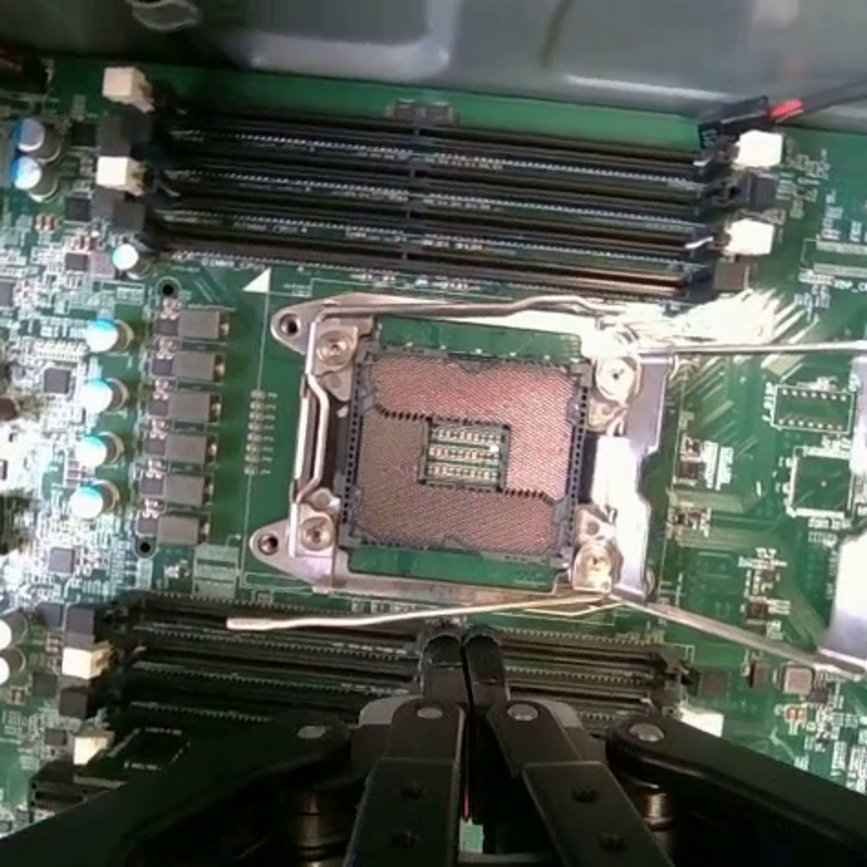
Quick check: the bare CPU socket at (x=447, y=458) wider than 3 cm? Return JSON. -> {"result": true}
